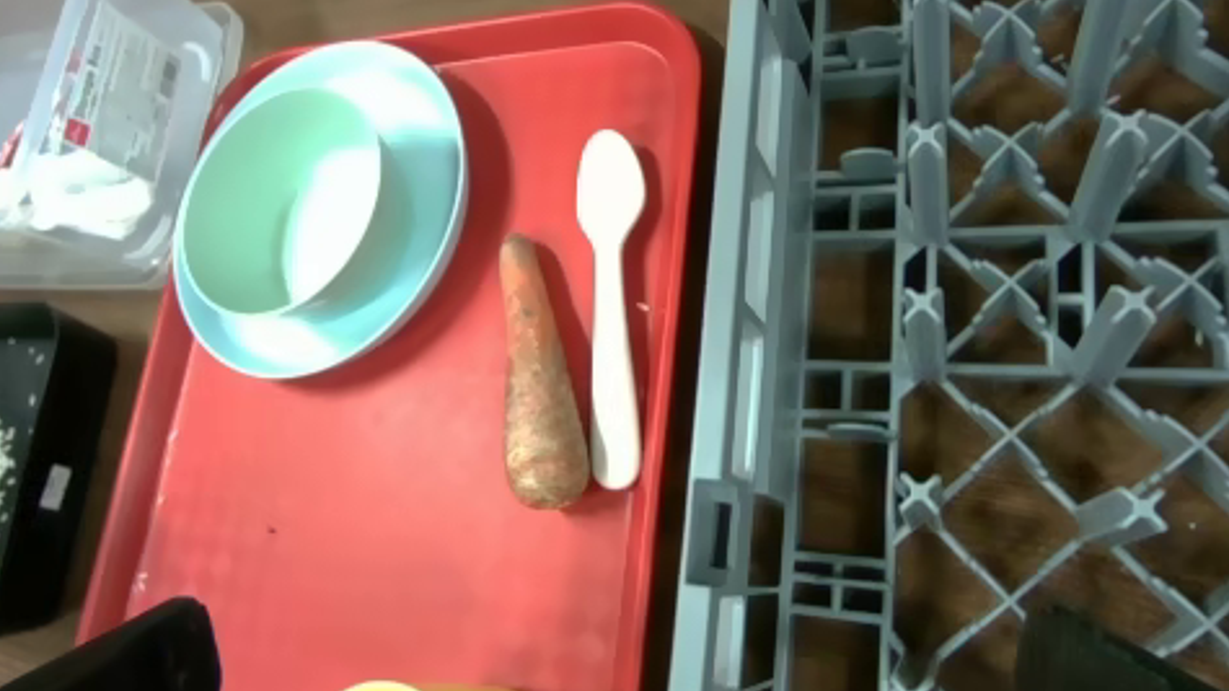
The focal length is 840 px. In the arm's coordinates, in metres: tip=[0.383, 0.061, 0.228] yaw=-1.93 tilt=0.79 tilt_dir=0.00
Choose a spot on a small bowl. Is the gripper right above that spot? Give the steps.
Small bowl: pixel (288, 179)
Going straight down, the gripper lands at: (830, 607)
Error right in the image: about -0.268 m
Error up in the image: about 0.213 m
Image right, in the arm's axes = (cos(yaw), sin(yaw)) = (cos(-1.93), sin(-1.93)) = (-0.352, -0.936)
Image up, in the arm's axes = (-sin(yaw), cos(yaw)) = (0.936, -0.352)
Move = error right * image right + error up * image up = -0.268 * (-0.352, -0.936) + 0.213 * (0.936, -0.352) = (0.294, 0.176) m
Goal = tip + move = (0.383, 0.061) + (0.294, 0.176) = (0.677, 0.237) m
Distance to move = sqrt(0.294^2 + 0.176^2) = 0.343 m
Lined up (within 0.02 m)? 0.343 >= 0.02, so no
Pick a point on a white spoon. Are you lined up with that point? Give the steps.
White spoon: pixel (609, 169)
Going straight down, the gripper lands at: (830, 607)
Error right in the image: about -0.087 m
Error up in the image: about 0.189 m
Image right, in the arm's axes = (cos(yaw), sin(yaw)) = (cos(-1.93), sin(-1.93)) = (-0.352, -0.936)
Image up, in the arm's axes = (-sin(yaw), cos(yaw)) = (0.936, -0.352)
Move = error right * image right + error up * image up = -0.087 * (-0.352, -0.936) + 0.189 * (0.936, -0.352) = (0.208, 0.015) m
Goal = tip + move = (0.383, 0.061) + (0.208, 0.015) = (0.591, 0.076) m
Distance to move = sqrt(0.208^2 + 0.015^2) = 0.209 m
Lined up (within 0.02 m)? 0.209 >= 0.02, so no
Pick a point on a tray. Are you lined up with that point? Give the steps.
Tray: pixel (316, 508)
Going straight down, the gripper lands at: (830, 607)
Error right in the image: about -0.242 m
Error up in the image: about 0.042 m
Image right, in the arm's axes = (cos(yaw), sin(yaw)) = (cos(-1.93), sin(-1.93)) = (-0.352, -0.936)
Image up, in the arm's axes = (-sin(yaw), cos(yaw)) = (0.936, -0.352)
Move = error right * image right + error up * image up = -0.242 * (-0.352, -0.936) + 0.042 * (0.936, -0.352) = (0.124, 0.212) m
Goal = tip + move = (0.383, 0.061) + (0.124, 0.212) = (0.507, 0.273) m
Distance to move = sqrt(0.124^2 + 0.212^2) = 0.246 m
Lined up (within 0.02 m)? 0.246 >= 0.02, so no
